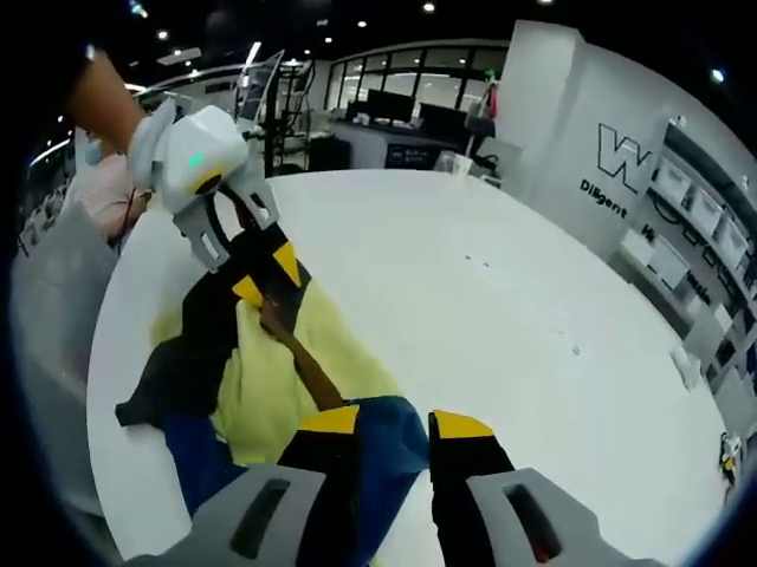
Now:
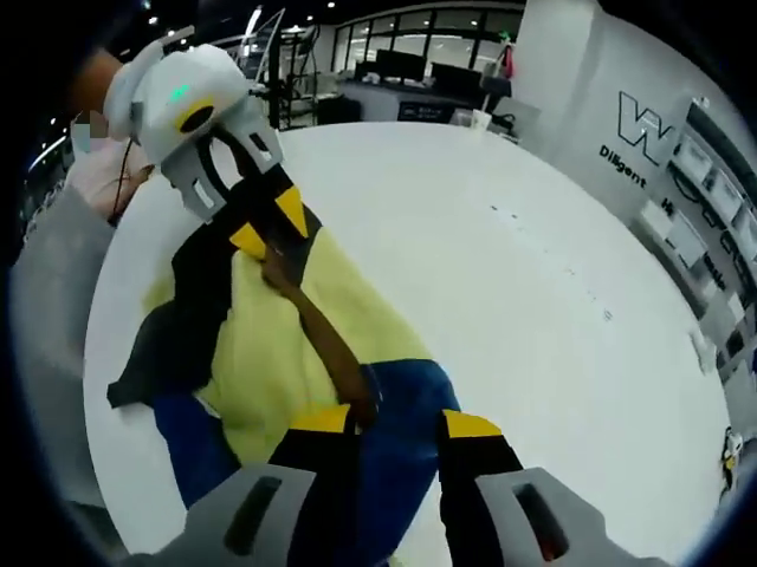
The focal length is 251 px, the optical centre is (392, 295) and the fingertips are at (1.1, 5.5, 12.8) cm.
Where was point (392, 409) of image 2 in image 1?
[372, 436]
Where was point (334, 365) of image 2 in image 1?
[321, 400]
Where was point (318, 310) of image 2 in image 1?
[309, 353]
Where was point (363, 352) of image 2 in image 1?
[346, 390]
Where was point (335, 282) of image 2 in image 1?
[324, 329]
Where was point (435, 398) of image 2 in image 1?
[407, 429]
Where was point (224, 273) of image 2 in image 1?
[228, 319]
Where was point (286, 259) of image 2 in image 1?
[281, 308]
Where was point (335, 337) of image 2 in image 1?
[323, 376]
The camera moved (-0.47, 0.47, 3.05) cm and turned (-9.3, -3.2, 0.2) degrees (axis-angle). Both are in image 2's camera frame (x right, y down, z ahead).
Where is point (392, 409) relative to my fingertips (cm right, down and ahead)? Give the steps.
Match in image 1: (372, 436)
Lens distortion: too large to triangulate
Depth by eye: about 13.7 cm
Right of the camera: about 0.0 cm
Down from the camera: about 6.7 cm
Offset = (right, down, depth) - fingertips = (0.0, 6.7, 13.7) - (1.1, 5.5, 12.8) = (-1.1, 1.2, 0.9) cm
Is that point where the fingertips would close? maybe
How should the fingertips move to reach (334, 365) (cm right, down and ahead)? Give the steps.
Match in image 1: (321, 400)
Lens distortion: too large to triangulate
Depth by eye: about 15.3 cm
Right of the camera: about -3.7 cm
Down from the camera: about 4.5 cm
Offset = (right, down, depth) - fingertips = (-3.7, 4.5, 15.3) - (1.1, 5.5, 12.8) = (-4.8, -1.0, 2.5) cm
Is that point where the fingertips would close? no
